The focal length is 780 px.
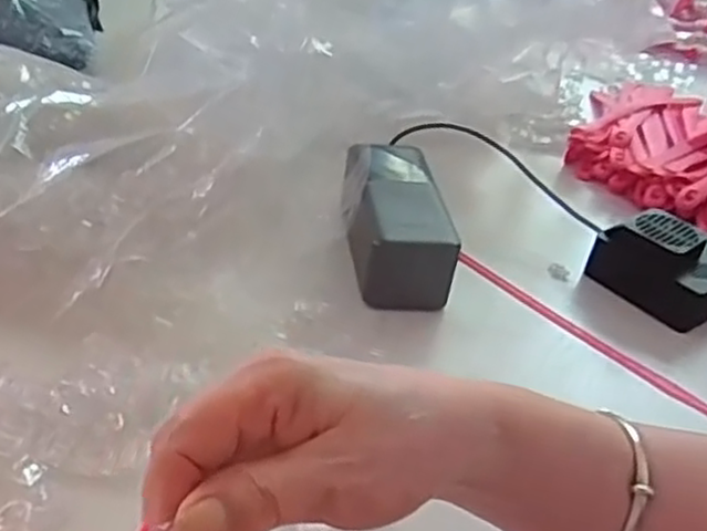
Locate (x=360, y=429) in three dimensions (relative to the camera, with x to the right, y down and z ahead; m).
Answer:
(0.001, 0.051, 0.249)

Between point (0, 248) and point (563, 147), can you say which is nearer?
point (0, 248)

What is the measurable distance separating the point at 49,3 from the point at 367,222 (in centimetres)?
48.9

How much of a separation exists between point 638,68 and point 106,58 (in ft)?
1.860

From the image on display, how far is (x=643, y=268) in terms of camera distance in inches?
20.76

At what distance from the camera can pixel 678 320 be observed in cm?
51.8

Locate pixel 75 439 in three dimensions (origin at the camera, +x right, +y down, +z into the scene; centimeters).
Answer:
(-13.4, 8.4, 36.8)

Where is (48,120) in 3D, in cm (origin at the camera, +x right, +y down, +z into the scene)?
(-22.4, -10.6, 55.1)

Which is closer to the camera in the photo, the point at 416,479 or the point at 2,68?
the point at 416,479

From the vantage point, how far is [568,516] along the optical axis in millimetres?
298

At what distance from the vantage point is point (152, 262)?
457 mm

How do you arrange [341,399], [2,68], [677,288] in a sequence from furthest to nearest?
1. [2,68]
2. [677,288]
3. [341,399]

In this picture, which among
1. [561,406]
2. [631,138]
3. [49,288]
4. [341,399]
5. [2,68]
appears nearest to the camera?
[341,399]

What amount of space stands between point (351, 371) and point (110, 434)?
169mm

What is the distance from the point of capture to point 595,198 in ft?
2.188

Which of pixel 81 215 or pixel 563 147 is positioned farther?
pixel 563 147

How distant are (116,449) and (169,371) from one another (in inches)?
2.12

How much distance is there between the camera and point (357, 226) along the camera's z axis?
1.655 ft

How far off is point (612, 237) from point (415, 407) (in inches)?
12.84

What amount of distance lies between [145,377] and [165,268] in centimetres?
8.2

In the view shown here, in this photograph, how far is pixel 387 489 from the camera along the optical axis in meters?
0.249

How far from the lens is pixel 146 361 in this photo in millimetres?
407

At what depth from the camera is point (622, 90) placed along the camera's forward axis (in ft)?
2.674
